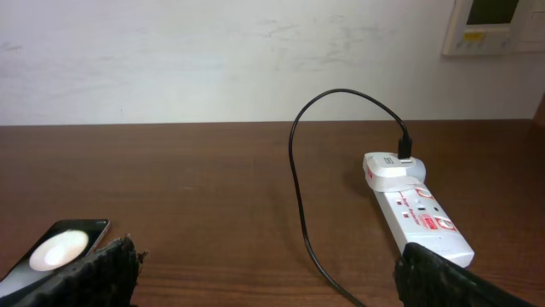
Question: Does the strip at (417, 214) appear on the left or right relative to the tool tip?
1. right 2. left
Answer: 1. right

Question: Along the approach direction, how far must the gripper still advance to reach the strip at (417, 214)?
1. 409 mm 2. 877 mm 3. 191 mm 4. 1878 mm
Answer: 3. 191 mm

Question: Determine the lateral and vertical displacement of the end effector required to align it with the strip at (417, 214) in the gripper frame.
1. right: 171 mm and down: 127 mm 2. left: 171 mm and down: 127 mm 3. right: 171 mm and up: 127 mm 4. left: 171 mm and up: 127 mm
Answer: 1. right: 171 mm and down: 127 mm

